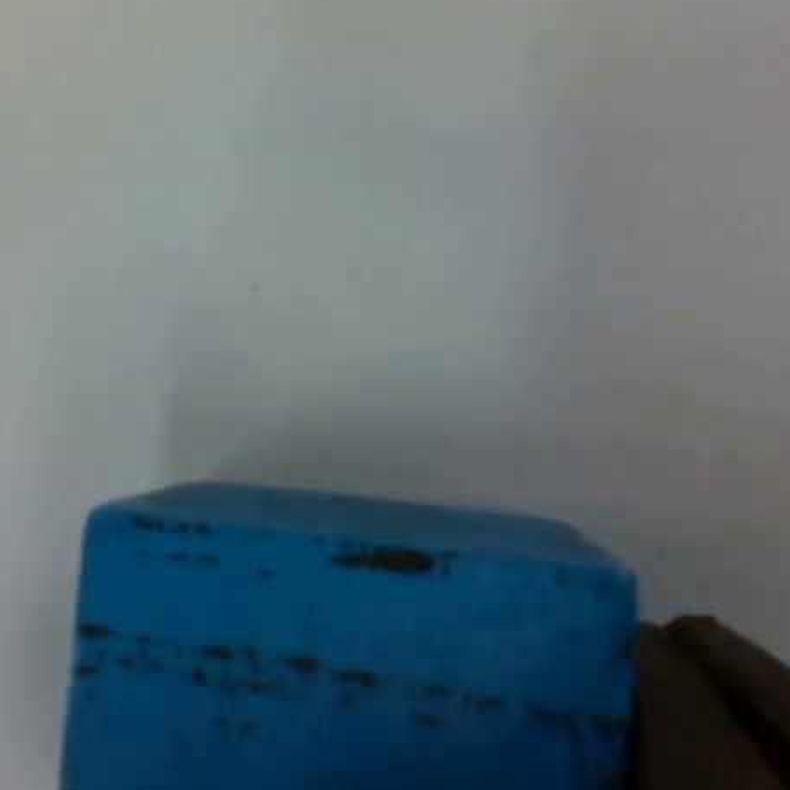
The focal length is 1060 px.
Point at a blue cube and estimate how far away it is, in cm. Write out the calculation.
Position in the image: (353, 651)
Edge pixels: (74, 641), (635, 641)
Apparent span = 635 - 74 = 561 px
Physical span ≈ 5.2 cm
Distance from the camera = focal length × physical span / apparent span = 1060 × 5.2 / 561 = 9.8 cm
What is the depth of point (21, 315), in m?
0.16
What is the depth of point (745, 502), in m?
0.14
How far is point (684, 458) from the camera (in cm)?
14.1
